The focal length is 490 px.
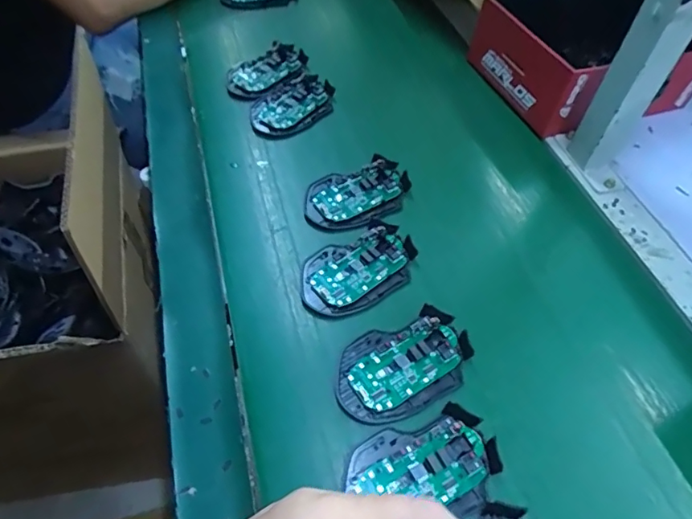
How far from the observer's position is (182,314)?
418 millimetres

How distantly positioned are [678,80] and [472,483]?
572 mm

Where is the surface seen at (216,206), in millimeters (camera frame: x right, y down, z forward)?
(-132, -54, 502)

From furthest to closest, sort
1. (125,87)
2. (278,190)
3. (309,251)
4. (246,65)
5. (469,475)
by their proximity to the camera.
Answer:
(125,87)
(246,65)
(278,190)
(309,251)
(469,475)

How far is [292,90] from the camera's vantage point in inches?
23.47

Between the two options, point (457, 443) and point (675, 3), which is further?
point (675, 3)

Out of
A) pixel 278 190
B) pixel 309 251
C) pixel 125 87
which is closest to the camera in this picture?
pixel 309 251

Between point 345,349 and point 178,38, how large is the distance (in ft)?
1.713

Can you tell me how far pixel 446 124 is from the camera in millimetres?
631

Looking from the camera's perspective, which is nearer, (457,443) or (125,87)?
(457,443)

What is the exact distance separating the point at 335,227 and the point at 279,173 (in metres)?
0.101

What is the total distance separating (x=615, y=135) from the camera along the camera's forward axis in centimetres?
51.9

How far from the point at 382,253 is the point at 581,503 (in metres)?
0.246

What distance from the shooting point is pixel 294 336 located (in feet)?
1.354

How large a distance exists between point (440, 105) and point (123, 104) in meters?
0.599

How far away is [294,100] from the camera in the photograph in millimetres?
589

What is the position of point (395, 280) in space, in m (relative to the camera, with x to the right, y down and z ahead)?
(0.045, 0.020, 0.450)

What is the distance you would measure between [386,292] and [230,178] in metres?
0.216

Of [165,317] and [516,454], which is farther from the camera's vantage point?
[165,317]

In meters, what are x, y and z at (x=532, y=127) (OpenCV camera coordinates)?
(0.228, -0.162, 0.601)

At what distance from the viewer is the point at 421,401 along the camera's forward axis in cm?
38.0

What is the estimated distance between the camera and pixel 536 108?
0.589 metres

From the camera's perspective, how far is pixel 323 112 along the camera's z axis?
1.938ft
